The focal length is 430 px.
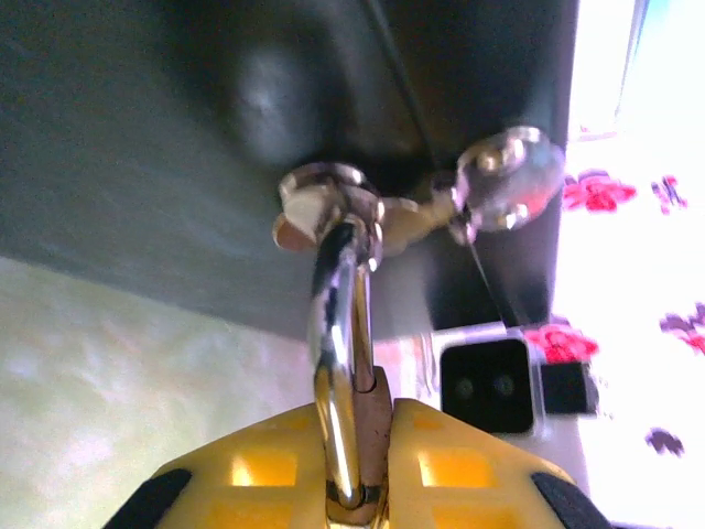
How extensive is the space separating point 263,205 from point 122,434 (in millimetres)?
83

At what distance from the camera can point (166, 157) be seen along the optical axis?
65mm

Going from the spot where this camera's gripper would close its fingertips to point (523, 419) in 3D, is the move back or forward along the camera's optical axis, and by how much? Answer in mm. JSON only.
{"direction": "forward", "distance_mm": 79}

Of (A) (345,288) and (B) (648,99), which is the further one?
(B) (648,99)

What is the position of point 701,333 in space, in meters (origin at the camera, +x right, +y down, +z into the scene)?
(0.502, 0.100, 0.617)

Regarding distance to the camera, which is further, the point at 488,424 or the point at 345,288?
the point at 488,424

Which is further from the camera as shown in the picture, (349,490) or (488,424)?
(488,424)

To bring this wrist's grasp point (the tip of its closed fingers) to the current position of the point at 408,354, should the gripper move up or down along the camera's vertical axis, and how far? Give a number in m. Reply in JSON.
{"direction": "down", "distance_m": 0.048}

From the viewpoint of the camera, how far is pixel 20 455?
0.307 feet

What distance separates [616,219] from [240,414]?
0.746 m

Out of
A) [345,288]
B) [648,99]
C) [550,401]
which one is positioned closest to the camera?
[345,288]

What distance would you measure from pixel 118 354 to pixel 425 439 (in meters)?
0.088

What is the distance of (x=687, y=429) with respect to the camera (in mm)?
583

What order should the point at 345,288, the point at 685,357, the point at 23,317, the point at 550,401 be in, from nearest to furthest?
the point at 345,288, the point at 23,317, the point at 550,401, the point at 685,357

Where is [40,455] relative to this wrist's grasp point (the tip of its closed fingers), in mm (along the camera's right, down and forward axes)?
(-72, 14, 2)

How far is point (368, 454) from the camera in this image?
7.9 cm

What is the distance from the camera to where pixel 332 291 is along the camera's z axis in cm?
6.0

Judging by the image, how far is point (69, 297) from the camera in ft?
0.345

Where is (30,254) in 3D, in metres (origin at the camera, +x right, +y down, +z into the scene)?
(-0.070, -0.002, 0.093)

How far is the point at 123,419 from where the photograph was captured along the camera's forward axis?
0.385 feet

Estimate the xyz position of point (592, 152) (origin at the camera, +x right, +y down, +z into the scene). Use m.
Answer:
(0.427, -0.199, 0.766)

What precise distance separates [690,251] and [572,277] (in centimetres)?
17.0

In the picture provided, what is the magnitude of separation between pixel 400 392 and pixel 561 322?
0.451m

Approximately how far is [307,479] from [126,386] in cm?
8.0

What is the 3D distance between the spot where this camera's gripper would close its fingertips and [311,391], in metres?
0.126

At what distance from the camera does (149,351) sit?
12.7 centimetres

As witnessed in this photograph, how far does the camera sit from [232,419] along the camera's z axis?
159mm
